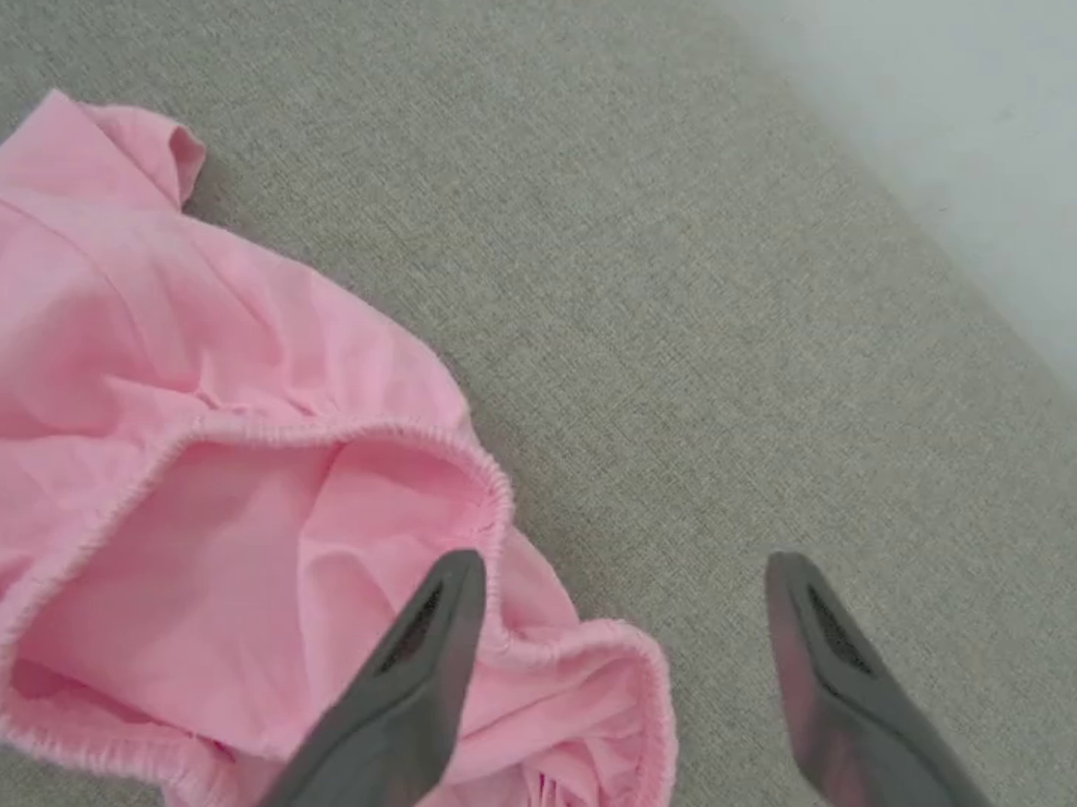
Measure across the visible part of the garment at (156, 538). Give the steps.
Physical span ≈ 12.5 cm
Opposite edges: (63, 764), (276, 253)
Apparent span = √((276 − 63)² + (764 − 253)²) = 554 px
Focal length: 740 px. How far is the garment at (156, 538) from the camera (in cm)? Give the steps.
Distance from the camera = focal length × physical span / apparent span = 740 × 12.5 / 554 = 16.7 cm
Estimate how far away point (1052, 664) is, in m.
0.271
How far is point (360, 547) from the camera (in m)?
0.172
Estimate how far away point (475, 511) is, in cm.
17.6
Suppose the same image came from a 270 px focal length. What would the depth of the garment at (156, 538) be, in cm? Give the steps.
Distance from the camera = focal length × physical span / apparent span = 270 × 12.5 / 554 = 6.1 cm
